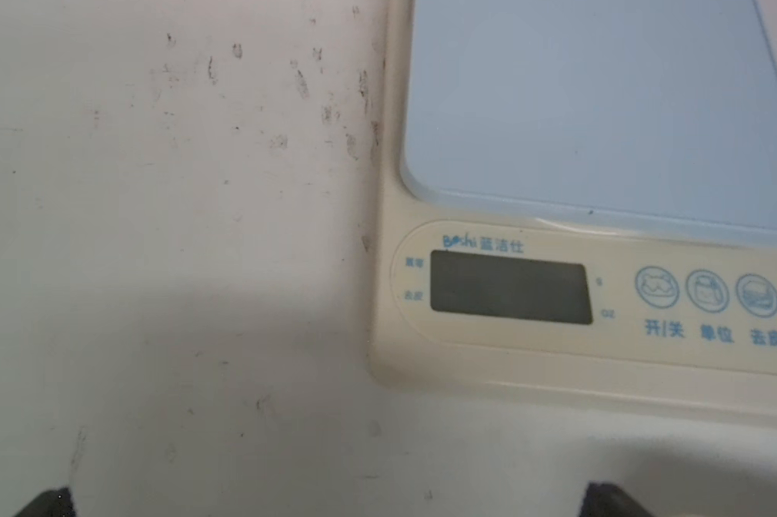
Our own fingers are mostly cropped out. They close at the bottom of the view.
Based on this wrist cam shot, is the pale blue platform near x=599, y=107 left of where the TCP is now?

no

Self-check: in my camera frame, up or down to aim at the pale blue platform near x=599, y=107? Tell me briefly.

The answer is up.

